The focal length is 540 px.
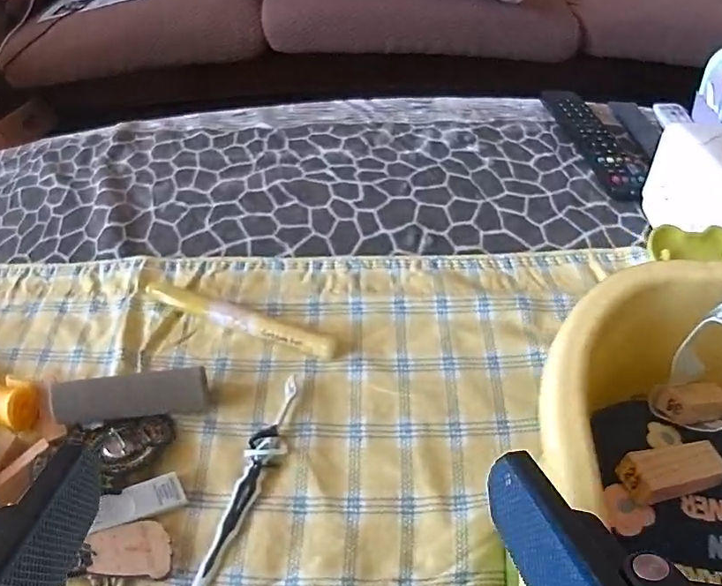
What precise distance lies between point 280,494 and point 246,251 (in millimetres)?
204

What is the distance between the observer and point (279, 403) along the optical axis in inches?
12.87

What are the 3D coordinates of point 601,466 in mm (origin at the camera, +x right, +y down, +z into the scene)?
(86, 59, 171)

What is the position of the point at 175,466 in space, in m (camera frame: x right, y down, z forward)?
(-0.108, 0.103, 0.295)

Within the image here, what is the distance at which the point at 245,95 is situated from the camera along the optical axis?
1035 millimetres

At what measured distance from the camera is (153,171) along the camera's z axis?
19.88 inches

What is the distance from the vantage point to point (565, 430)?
0.14m

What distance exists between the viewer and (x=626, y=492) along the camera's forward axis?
156 mm

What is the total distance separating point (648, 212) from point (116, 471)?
0.46 m

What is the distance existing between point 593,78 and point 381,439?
1004mm

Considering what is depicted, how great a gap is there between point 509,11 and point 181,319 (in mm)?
861

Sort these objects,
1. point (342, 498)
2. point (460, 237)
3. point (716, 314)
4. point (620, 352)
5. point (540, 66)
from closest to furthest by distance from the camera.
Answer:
point (716, 314), point (620, 352), point (342, 498), point (460, 237), point (540, 66)

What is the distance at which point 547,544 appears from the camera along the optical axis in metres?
0.09

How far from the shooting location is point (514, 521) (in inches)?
4.00

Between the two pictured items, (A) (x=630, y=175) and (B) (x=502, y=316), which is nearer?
(B) (x=502, y=316)

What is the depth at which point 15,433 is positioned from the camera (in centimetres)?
29.5

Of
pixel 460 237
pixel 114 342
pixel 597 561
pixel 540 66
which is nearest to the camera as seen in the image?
pixel 597 561

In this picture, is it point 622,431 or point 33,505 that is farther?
point 622,431

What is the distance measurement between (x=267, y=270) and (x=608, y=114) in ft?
1.45

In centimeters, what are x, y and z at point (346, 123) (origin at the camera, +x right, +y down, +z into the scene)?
(-1.3, -17.7, 55.3)

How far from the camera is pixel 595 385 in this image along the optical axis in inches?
7.38

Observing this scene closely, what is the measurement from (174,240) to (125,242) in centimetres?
4.3

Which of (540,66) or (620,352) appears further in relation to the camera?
(540,66)
